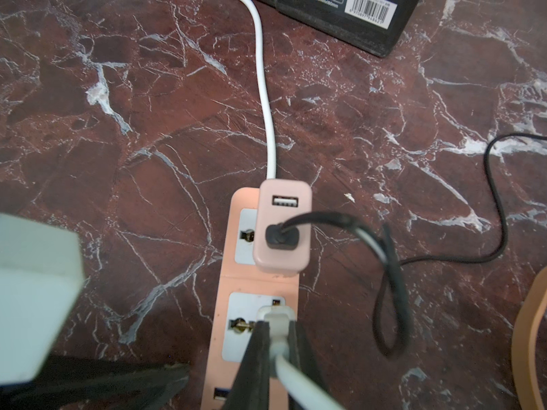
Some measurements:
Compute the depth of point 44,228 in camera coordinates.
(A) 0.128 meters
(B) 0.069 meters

B

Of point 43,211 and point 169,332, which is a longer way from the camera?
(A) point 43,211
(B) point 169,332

A

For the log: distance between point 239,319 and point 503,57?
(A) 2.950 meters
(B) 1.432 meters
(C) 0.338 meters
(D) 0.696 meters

C

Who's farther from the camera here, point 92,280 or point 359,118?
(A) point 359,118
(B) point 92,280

A

